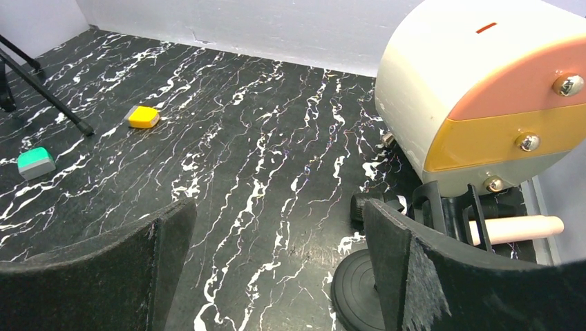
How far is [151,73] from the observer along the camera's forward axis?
2.302ft

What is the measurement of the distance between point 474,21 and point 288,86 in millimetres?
401

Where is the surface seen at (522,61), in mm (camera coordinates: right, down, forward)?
(213, -100, 276)

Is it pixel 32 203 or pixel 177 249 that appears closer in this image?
pixel 177 249

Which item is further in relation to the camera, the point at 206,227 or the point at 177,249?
the point at 206,227

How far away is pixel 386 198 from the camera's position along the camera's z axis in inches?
17.65

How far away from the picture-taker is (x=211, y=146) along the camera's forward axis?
535 mm

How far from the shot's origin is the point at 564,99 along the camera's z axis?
0.32 m

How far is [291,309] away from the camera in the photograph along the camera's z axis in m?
0.35

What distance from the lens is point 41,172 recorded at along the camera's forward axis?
19.08 inches

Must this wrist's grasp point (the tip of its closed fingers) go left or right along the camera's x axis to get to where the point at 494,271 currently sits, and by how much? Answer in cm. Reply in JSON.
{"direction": "right", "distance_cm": 4.5}

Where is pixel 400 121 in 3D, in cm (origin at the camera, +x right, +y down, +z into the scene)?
(14.4, -6.4, 40.4)

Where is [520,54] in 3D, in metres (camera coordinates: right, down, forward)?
(0.211, -0.106, 0.275)

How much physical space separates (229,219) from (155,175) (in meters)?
0.16

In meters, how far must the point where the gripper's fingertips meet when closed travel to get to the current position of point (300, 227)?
0.28

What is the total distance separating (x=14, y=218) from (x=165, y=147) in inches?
9.23

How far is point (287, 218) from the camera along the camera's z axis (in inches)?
17.12

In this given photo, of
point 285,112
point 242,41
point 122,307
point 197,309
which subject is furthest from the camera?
point 242,41

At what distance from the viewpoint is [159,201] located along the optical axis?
45.6 centimetres

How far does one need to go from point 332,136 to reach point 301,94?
14.4 cm

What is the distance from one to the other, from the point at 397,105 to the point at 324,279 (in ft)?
0.82

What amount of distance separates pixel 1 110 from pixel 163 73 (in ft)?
1.06

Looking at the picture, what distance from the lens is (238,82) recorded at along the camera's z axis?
26.61 inches

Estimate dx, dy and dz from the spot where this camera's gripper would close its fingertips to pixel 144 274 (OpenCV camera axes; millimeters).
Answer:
(-41, 17, -51)

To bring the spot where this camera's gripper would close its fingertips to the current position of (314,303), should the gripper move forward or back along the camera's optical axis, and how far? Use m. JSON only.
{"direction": "forward", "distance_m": 0.207}

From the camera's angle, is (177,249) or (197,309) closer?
(177,249)

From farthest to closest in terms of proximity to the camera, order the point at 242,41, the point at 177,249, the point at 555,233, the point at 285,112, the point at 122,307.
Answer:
the point at 242,41 > the point at 285,112 > the point at 555,233 > the point at 177,249 > the point at 122,307
